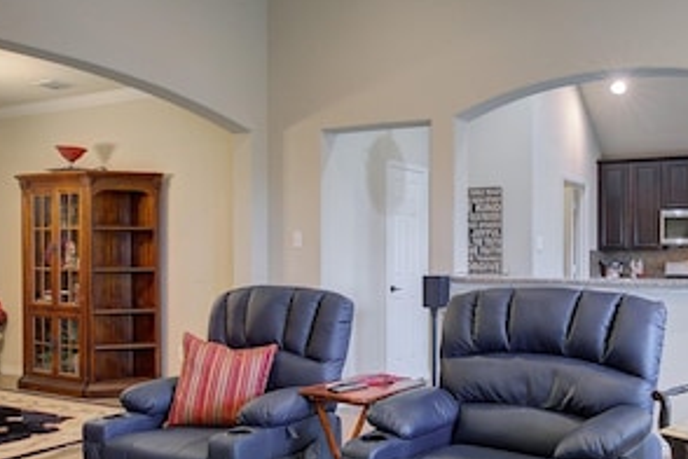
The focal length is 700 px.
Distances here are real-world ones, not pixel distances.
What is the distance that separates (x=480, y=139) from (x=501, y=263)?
129cm

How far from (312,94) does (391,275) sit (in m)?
1.79

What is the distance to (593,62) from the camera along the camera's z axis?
169 inches

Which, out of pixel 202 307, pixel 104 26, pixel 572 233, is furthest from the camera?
pixel 572 233

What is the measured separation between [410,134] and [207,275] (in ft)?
7.44

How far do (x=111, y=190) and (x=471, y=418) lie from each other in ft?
16.0

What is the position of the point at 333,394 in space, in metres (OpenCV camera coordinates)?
(-0.03, 0.75, 3.19)

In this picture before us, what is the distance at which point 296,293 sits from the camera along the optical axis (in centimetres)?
381

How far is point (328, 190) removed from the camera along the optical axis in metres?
5.78

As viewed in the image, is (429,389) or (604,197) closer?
(429,389)

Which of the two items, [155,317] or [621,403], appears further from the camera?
[155,317]

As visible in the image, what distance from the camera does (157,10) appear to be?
5206mm

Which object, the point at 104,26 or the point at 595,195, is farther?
the point at 595,195

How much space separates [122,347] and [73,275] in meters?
0.79

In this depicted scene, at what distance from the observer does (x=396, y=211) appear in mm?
6611

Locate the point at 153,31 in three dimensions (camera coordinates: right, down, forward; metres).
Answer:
(-1.22, -1.33, 5.17)

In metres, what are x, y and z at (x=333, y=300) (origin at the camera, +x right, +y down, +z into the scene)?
(-0.03, 0.37, 3.70)

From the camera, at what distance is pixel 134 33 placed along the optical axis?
5.04m

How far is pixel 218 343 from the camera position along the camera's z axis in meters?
3.88

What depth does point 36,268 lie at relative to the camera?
724cm

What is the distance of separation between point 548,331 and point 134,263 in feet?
16.3

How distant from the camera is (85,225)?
6752mm

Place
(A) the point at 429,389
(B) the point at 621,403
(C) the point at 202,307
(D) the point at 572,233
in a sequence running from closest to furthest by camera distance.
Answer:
(B) the point at 621,403
(A) the point at 429,389
(C) the point at 202,307
(D) the point at 572,233
